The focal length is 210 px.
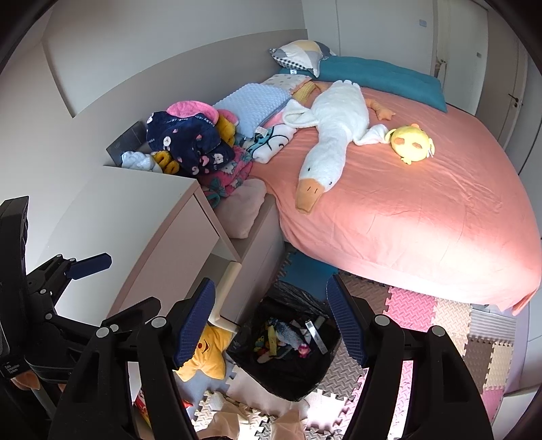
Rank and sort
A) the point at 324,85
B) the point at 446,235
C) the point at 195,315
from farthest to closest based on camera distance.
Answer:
the point at 324,85
the point at 446,235
the point at 195,315

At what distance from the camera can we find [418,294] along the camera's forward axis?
31.74 inches

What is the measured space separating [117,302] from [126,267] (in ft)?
0.193

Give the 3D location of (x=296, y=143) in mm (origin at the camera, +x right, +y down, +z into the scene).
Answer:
(107, -355, 821)

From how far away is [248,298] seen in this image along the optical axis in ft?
2.440

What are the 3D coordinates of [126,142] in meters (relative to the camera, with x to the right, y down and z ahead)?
(-0.523, -0.310, 0.574)

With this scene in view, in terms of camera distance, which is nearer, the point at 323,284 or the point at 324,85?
the point at 323,284

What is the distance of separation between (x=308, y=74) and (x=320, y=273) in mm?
1428

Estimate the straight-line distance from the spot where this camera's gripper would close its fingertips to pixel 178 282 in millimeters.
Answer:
319

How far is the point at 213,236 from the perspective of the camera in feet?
1.511

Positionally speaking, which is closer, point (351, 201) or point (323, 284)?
point (351, 201)

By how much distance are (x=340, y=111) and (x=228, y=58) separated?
72.5cm

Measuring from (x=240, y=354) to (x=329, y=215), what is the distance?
0.603 metres

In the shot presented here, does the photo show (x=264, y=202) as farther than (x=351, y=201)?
Yes

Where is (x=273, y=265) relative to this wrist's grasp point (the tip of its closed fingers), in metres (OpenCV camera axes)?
(0.013, 0.135, 0.803)

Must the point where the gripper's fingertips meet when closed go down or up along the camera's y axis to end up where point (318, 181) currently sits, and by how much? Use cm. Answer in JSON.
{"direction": "up", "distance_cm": 17.8}

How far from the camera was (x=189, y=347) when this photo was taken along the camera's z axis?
7.5cm

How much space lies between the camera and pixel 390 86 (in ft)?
3.654

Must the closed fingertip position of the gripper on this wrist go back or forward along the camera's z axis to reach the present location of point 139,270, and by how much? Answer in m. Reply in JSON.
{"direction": "forward", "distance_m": 0.148}

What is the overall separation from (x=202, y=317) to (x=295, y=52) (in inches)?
69.90

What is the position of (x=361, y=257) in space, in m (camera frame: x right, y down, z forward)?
(0.363, 0.118, 0.774)

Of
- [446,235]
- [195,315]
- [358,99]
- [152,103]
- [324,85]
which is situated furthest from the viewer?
[324,85]

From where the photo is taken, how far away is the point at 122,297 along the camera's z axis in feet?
0.813

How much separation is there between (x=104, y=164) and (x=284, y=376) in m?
1.040

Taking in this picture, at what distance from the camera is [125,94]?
488 millimetres

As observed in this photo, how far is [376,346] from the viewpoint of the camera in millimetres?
65

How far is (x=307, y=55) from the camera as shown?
1172mm
